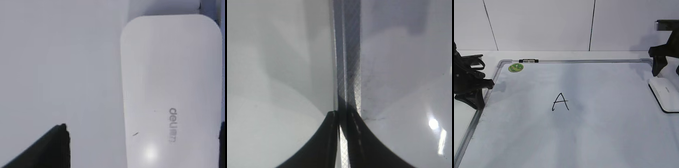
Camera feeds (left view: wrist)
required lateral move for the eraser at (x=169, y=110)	right
